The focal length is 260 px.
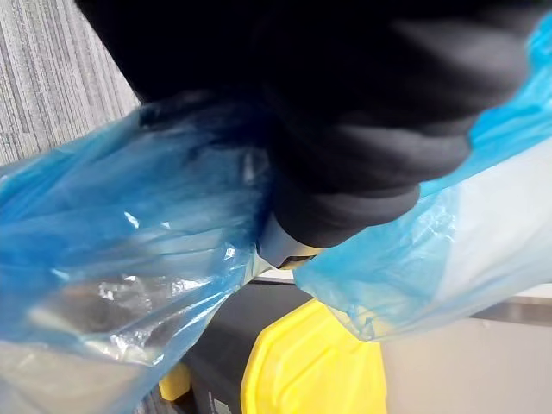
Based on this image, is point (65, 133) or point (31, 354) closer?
point (31, 354)

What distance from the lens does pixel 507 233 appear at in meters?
0.122

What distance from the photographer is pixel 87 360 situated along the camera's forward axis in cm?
9.7

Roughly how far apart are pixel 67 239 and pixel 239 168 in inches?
2.44

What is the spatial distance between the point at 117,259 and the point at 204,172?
0.047m

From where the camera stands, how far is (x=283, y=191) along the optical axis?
0.071 meters

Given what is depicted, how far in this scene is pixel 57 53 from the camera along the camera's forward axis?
511 millimetres

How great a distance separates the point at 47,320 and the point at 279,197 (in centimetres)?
9.5

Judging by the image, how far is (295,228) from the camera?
0.076 metres

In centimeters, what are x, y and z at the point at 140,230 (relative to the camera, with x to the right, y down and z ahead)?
(-4.4, 0.5, 8.0)

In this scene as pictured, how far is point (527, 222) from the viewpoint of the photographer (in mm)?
121

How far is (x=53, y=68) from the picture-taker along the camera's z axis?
50.6cm

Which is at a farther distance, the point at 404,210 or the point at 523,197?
the point at 523,197

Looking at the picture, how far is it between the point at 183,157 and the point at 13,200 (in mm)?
62

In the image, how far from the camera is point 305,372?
35.3cm

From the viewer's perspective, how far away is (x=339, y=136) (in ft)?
0.163

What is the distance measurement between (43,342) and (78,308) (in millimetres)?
21

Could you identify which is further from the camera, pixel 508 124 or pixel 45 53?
pixel 45 53

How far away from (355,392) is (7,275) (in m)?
0.494

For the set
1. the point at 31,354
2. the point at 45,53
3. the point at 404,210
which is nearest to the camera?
the point at 404,210

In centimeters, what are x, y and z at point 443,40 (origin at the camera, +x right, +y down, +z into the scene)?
(2.2, -2.4, 3.6)

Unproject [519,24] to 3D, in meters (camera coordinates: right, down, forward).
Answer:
(0.033, -0.027, 0.036)

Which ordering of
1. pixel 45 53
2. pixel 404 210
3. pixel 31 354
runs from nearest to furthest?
pixel 404 210 → pixel 31 354 → pixel 45 53
